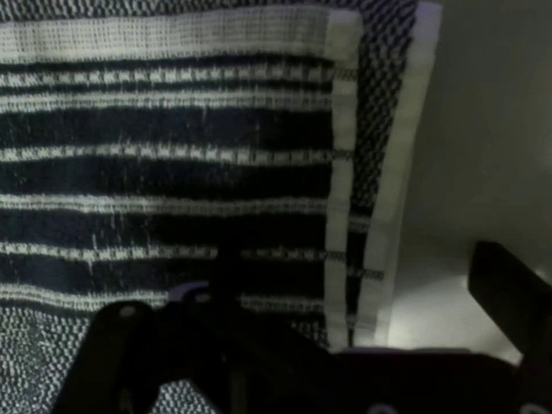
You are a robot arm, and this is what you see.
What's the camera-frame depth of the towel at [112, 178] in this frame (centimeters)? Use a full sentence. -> The estimated depth of the towel at [112, 178] from the camera is 15.6 centimeters.
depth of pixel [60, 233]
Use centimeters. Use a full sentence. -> Seen from the camera, pixel [60, 233] lies at a depth of 16.5 centimeters.
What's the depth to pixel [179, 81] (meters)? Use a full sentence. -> In camera coordinates, pixel [179, 81] has a depth of 0.146 meters.
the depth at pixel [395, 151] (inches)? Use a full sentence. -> Pixel [395, 151] is at a depth of 5.5 inches.
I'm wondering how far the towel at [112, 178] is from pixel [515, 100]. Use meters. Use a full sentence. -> distance from pixel [515, 100] to the towel at [112, 178] is roughly 0.150 meters
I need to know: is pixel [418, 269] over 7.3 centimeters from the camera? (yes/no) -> Yes.
